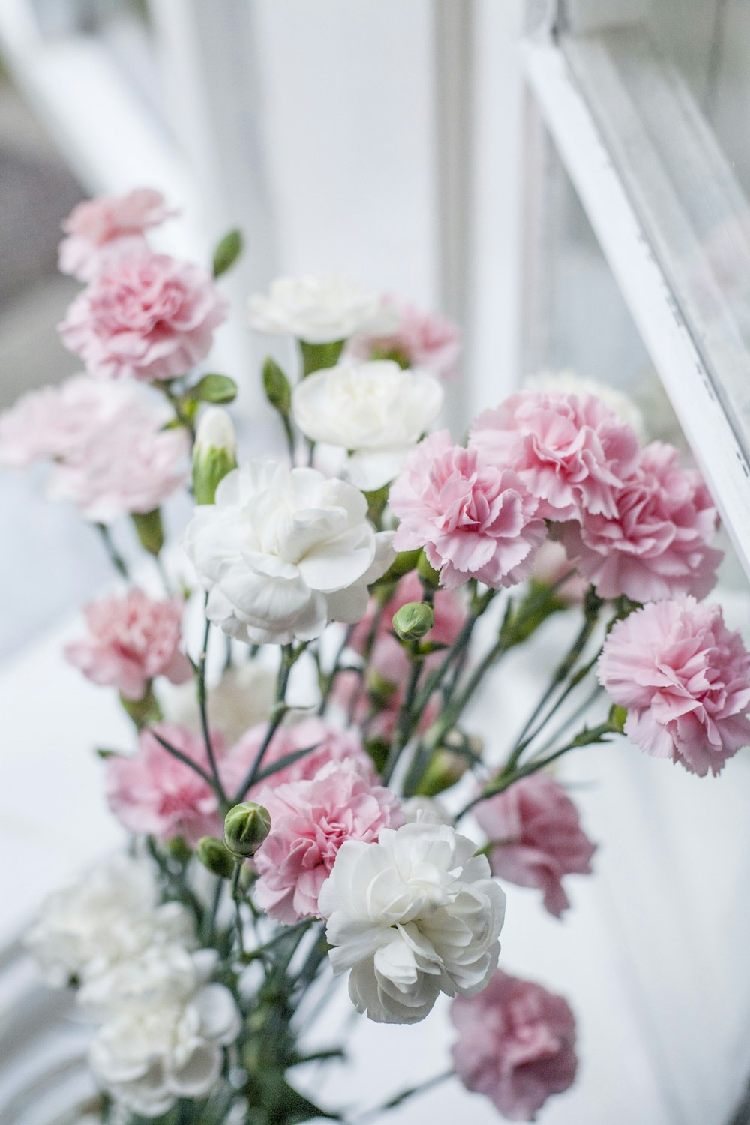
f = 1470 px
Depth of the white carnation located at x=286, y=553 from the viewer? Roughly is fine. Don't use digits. fourteen inches
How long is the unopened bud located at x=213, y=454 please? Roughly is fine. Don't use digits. one inch
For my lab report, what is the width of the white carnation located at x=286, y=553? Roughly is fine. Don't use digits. two inches
